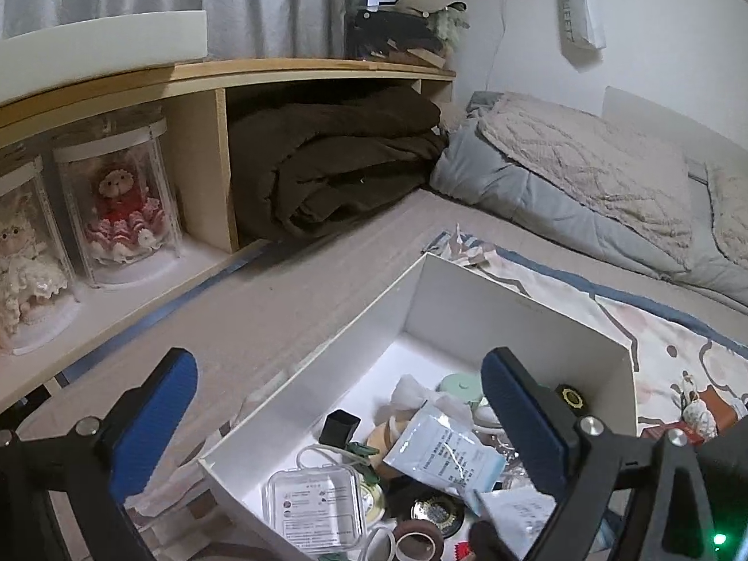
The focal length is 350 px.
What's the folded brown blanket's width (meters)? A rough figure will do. My estimate is 0.20 m.
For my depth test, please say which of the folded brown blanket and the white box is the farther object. That would be the folded brown blanket.
